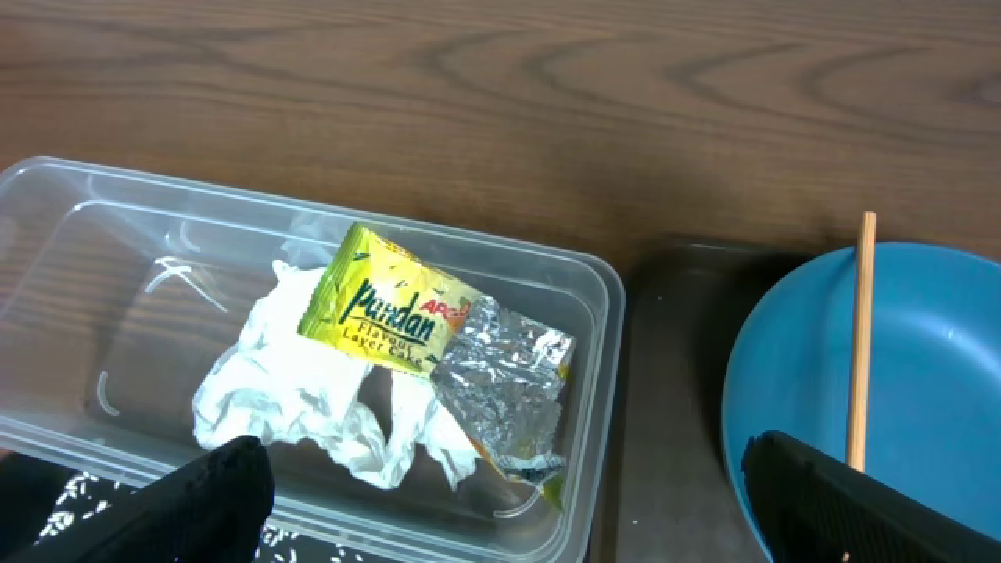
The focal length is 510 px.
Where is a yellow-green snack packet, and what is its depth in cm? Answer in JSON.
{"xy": [387, 311], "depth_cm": 24.1}
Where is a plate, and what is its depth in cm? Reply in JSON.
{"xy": [932, 448], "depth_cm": 26.8}
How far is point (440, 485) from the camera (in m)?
0.282
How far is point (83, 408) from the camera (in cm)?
31.1
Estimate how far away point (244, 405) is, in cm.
26.9
